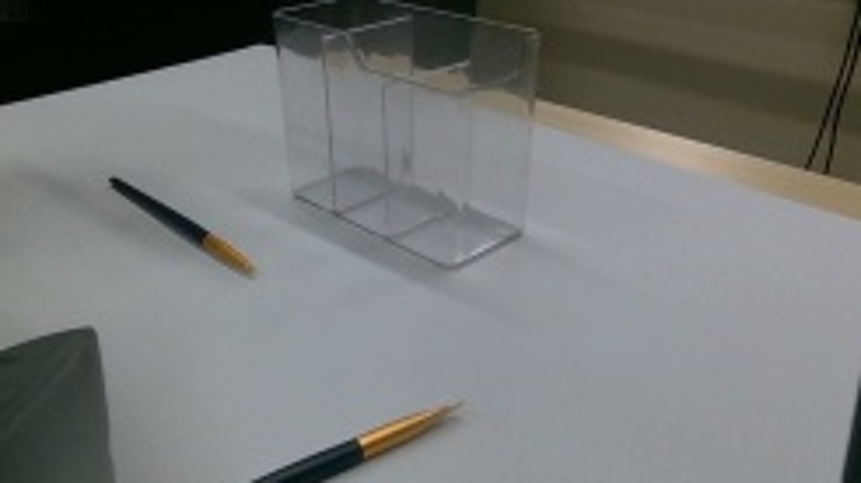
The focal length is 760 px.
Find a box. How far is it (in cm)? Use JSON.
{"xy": [407, 131], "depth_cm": 33.6}
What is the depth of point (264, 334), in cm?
31.5
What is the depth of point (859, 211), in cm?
44.5
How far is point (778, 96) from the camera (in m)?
1.429
